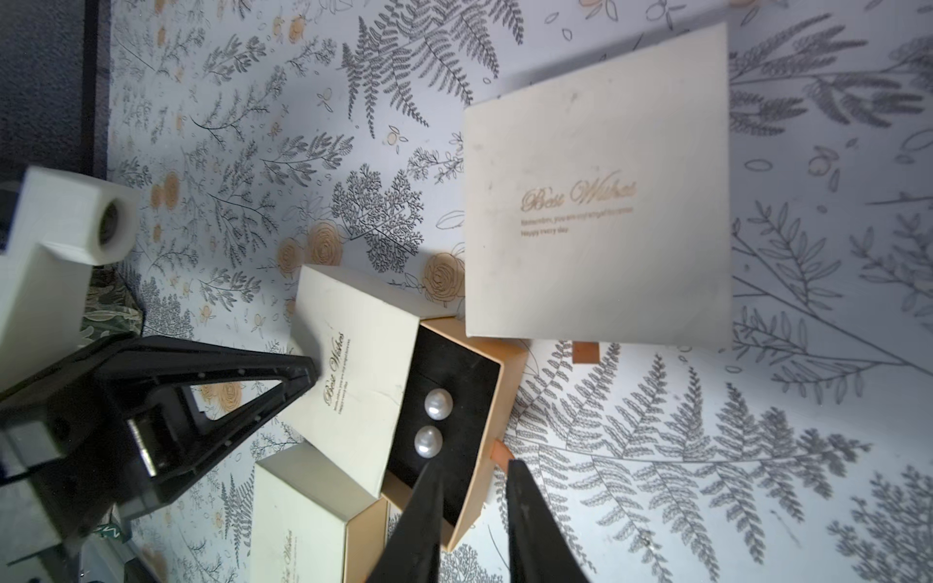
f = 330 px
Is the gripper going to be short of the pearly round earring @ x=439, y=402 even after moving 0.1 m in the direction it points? No
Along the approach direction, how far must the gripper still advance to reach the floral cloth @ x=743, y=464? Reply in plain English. The approach-axis offset between the TCP and the floral cloth @ x=743, y=464 is 0.021 m.
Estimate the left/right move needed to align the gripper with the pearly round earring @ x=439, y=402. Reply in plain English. Lining my fingers up with the pearly round earring @ x=439, y=402 takes a sideways move of 0.016 m to the left.
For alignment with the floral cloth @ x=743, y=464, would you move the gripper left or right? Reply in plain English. With respect to the fingers, the floral cloth @ x=743, y=464 is located on the right.
